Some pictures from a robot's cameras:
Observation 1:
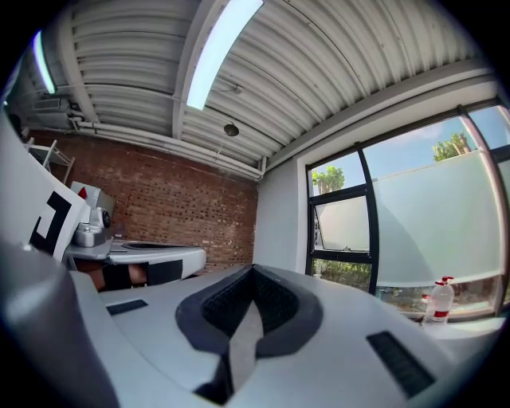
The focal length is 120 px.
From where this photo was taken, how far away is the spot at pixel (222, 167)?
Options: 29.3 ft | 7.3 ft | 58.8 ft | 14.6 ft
7.3 ft

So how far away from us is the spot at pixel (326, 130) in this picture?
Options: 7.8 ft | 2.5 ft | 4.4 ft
4.4 ft

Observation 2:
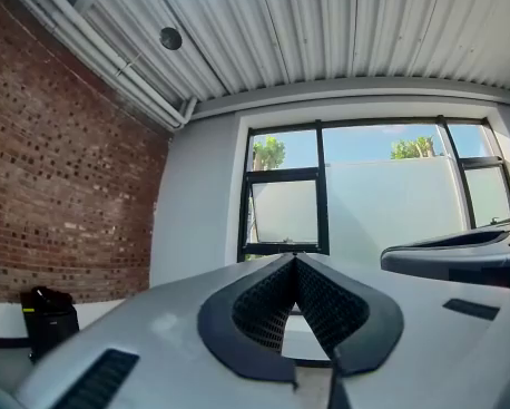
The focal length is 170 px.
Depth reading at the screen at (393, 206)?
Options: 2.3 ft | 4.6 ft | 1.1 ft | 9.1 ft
4.6 ft

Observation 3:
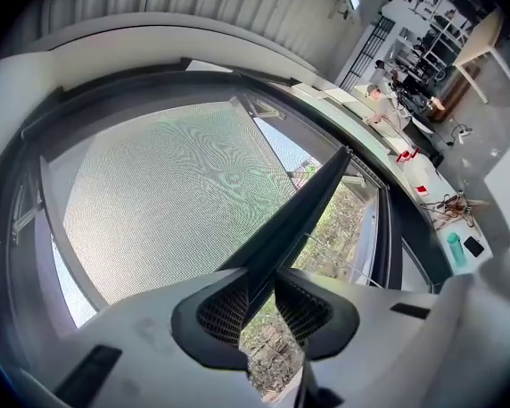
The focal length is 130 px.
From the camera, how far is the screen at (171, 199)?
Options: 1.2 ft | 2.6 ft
1.2 ft

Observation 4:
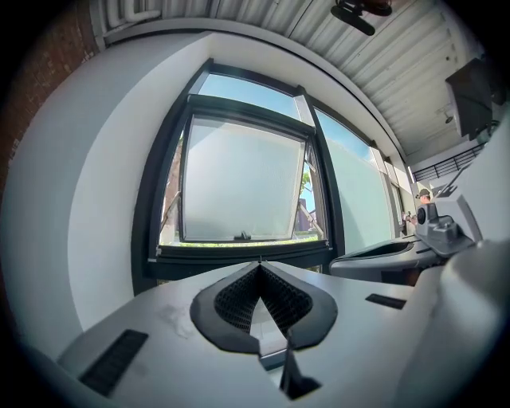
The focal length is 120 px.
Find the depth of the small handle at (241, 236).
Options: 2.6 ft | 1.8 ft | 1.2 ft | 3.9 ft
2.6 ft

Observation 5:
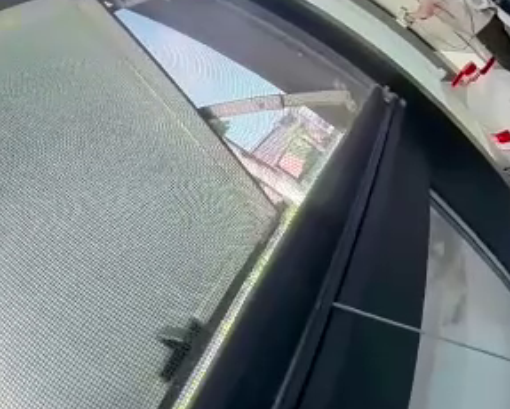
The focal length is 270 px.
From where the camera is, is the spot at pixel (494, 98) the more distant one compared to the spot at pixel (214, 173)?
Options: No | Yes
Yes

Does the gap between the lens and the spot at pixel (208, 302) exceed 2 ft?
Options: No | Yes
No

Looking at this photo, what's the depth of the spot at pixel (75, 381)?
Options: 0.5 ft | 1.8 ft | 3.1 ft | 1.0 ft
1.0 ft

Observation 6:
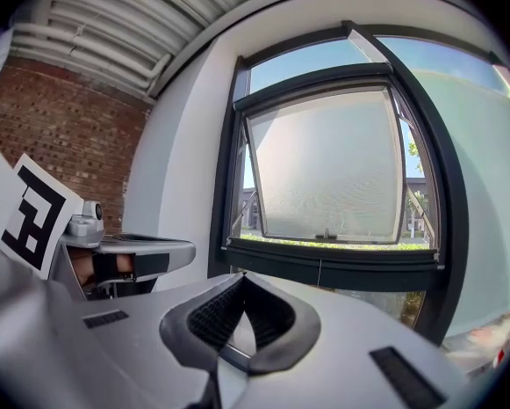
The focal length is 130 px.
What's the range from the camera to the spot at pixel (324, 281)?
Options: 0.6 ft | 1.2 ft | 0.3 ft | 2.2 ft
1.2 ft

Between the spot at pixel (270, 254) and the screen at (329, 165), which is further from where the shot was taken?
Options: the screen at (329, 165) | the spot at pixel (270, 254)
the screen at (329, 165)

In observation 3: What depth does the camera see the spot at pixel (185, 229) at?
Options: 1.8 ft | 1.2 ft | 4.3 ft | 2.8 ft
1.2 ft

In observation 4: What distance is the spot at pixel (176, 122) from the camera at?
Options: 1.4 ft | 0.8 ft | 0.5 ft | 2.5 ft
1.4 ft

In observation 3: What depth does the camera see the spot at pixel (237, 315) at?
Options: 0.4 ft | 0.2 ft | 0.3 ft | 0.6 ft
0.3 ft

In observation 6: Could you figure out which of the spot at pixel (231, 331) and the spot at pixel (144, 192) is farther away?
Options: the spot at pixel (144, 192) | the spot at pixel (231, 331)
the spot at pixel (144, 192)

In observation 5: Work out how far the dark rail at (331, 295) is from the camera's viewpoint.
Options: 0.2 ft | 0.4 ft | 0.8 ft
0.4 ft

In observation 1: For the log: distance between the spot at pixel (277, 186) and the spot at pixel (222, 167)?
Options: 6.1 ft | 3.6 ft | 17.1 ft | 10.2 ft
3.6 ft

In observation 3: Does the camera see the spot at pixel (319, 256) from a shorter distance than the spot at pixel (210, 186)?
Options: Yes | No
No

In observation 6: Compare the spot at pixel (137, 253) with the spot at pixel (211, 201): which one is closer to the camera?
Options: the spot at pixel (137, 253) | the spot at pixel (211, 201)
the spot at pixel (137, 253)

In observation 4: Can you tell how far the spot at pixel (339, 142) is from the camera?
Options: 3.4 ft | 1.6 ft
3.4 ft

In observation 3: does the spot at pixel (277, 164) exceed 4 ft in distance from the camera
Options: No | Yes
No

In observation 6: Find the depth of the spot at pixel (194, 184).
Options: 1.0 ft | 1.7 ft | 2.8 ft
1.7 ft

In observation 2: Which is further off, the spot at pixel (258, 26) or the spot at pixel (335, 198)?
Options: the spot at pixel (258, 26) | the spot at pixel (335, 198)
the spot at pixel (335, 198)

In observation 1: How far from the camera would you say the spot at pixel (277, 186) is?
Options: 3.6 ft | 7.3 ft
7.3 ft

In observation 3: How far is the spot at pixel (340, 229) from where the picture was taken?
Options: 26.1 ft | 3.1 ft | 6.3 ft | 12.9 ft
6.3 ft

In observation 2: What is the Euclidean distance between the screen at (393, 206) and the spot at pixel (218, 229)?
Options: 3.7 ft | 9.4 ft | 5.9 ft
5.9 ft

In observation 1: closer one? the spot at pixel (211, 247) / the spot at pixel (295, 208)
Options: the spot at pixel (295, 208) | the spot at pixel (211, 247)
the spot at pixel (295, 208)

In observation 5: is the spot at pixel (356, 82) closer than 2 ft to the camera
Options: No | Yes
Yes

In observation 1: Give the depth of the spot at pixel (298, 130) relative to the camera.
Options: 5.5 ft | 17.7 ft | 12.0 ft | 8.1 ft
5.5 ft

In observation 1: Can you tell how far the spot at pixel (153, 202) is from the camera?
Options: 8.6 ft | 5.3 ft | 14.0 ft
5.3 ft

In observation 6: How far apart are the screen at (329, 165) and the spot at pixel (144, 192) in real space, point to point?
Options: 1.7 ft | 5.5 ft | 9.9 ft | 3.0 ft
3.0 ft

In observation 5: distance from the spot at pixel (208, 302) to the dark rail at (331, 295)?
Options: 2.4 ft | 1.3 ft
1.3 ft

